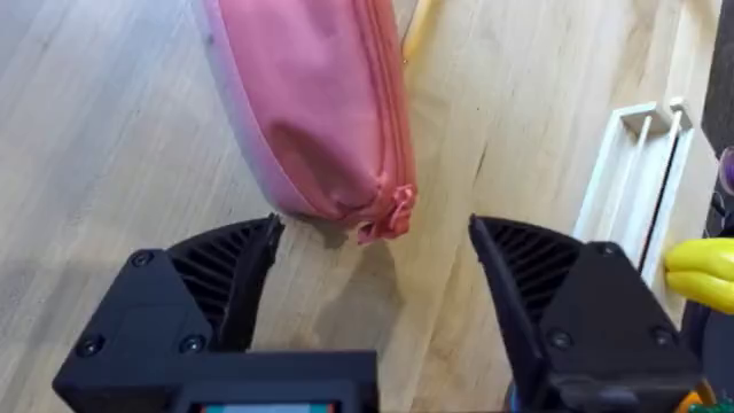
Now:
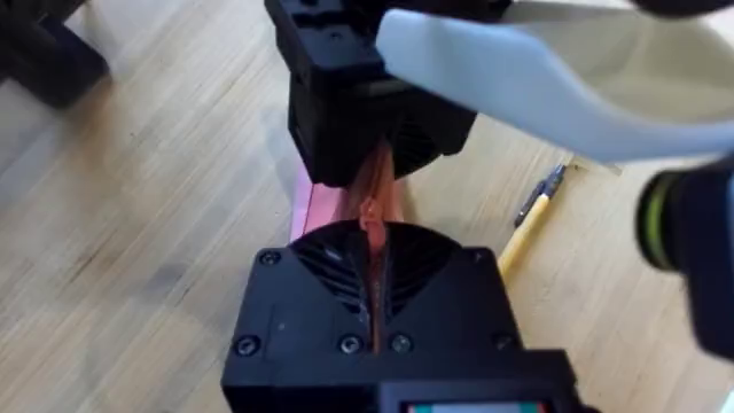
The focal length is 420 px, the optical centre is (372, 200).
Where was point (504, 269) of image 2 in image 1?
[427, 8]
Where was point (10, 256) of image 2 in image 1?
out of view
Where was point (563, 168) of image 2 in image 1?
out of view
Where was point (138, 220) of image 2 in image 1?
out of view
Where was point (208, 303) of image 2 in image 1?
[86, 63]
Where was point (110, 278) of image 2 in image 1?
out of view
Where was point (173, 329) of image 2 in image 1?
[44, 102]
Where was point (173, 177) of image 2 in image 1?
out of view
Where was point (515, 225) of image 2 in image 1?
out of view
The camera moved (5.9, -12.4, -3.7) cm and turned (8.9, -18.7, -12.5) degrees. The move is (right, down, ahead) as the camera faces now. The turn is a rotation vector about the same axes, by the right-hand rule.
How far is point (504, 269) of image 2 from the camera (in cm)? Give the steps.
Match in image 1: (427, 8)
Lens distortion: small
Corrected for the turn = (427, 8) rotated by (-8.9, 18.7, 12.5) degrees = (607, 97)
Parallax in y = 97 - 269 = -172 px
Pixels from centre = 97 - 200 = -103 px
Depth = (focal length · move down - pixels from centre · move ahead) / parallax = (420 · (-12.4) - (-103) · (-3.7)) / (-172) = (-5208 - 381.1) / (-172) = -5589.1 / (-172) = 32.5 cm
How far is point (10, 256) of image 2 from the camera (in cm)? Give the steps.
Match in image 1: out of view, so can't triangulate
Estimated depth ≈ 26.7 cm
